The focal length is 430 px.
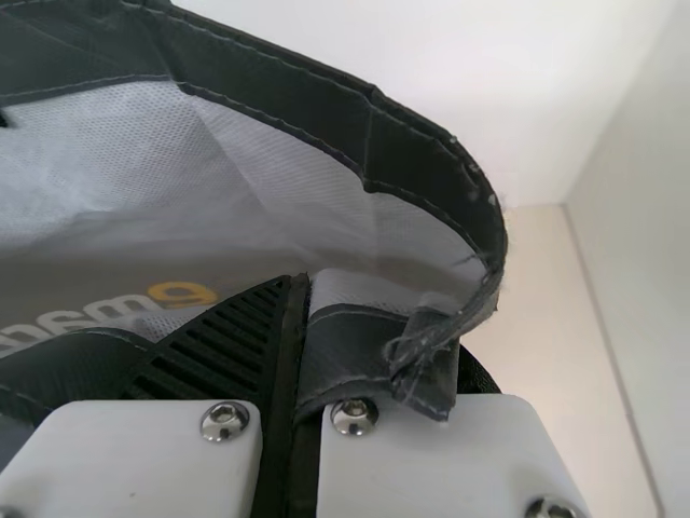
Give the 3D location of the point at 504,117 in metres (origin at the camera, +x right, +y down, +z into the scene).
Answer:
(0.155, -0.138, 0.412)

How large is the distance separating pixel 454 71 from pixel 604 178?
19.7 centimetres

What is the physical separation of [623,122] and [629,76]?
0.041 m

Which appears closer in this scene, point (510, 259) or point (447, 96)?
point (447, 96)

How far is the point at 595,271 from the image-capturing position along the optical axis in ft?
1.506

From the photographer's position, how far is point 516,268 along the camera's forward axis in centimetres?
48.7

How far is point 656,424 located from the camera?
1.201ft

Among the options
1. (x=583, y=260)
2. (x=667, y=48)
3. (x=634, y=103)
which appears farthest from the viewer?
(x=583, y=260)

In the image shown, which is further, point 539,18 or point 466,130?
point 466,130

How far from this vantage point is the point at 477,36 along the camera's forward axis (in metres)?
0.342

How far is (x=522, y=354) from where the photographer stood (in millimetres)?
436

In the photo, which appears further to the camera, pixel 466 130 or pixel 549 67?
pixel 466 130

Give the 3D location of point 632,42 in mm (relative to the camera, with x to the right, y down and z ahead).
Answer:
(234, -176, 342)

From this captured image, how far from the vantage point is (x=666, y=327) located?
13.63 inches

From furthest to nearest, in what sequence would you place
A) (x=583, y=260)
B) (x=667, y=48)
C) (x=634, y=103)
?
(x=583, y=260)
(x=634, y=103)
(x=667, y=48)

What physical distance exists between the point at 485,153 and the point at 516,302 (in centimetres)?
16.6

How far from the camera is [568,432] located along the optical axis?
1.294ft

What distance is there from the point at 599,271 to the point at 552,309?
0.063 meters

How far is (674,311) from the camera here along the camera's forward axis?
336 millimetres

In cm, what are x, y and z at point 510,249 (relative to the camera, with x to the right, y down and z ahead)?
(19.5, -1.0, 50.0)

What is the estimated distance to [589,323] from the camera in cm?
44.5

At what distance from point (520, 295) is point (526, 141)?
0.165 m

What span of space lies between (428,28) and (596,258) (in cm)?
30.0
